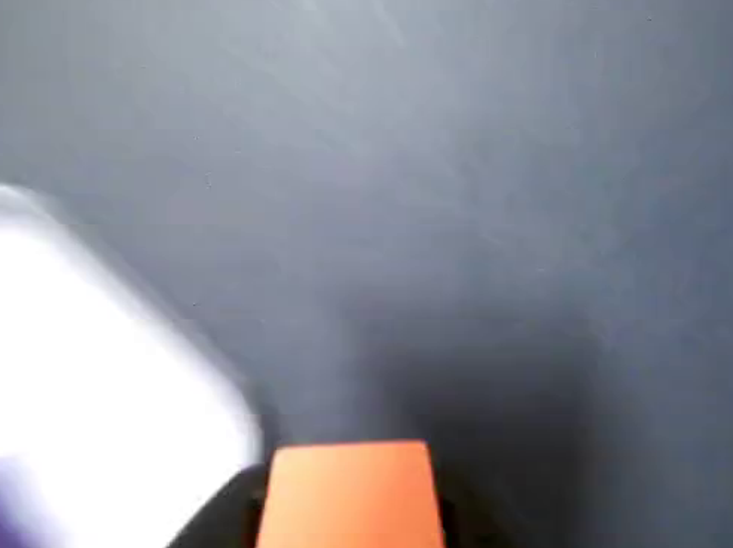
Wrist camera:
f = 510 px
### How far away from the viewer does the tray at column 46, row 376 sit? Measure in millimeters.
approx. 121 mm

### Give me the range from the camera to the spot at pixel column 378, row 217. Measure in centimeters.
approx. 11.3 cm

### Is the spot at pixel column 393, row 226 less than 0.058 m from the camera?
no

